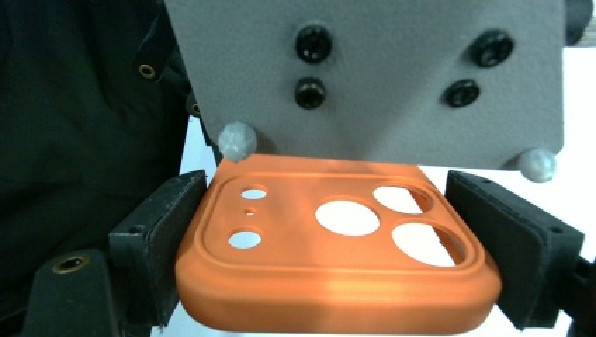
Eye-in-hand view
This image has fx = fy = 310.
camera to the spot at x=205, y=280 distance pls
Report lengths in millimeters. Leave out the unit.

61

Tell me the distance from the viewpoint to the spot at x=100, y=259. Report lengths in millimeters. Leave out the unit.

57

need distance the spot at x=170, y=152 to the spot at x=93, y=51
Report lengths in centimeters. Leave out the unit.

10.1

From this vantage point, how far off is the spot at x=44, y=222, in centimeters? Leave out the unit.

22.7

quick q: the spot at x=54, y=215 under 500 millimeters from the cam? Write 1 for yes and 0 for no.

1

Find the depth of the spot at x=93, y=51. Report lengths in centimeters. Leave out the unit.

24.5

